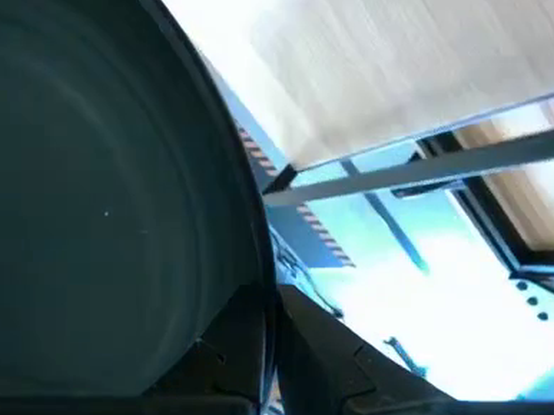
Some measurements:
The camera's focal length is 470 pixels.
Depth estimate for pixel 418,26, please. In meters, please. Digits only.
0.192

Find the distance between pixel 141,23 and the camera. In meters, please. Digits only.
0.102

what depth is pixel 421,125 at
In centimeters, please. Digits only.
22.5

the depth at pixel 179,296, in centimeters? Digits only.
13.1

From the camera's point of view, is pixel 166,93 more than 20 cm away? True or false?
false

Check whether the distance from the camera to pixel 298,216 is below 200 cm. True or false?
false

